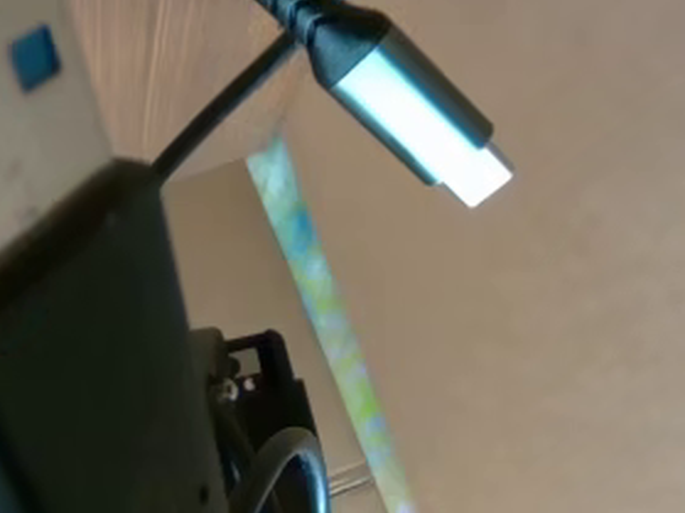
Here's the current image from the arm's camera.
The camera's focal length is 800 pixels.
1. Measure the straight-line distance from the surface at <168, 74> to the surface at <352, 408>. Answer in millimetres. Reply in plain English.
The surface at <352, 408> lies at a distance from the surface at <168, 74> of about 482 mm.
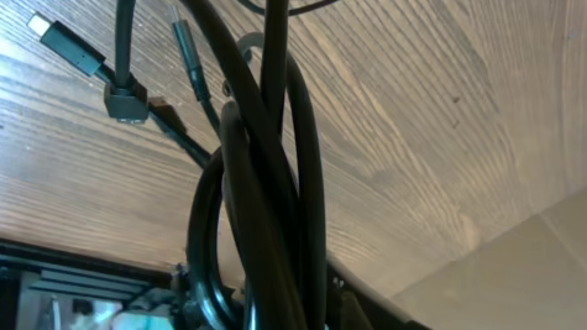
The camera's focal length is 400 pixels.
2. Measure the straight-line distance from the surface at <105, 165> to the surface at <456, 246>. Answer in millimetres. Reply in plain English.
The surface at <456, 246> lies at a distance from the surface at <105, 165> of about 750 mm.
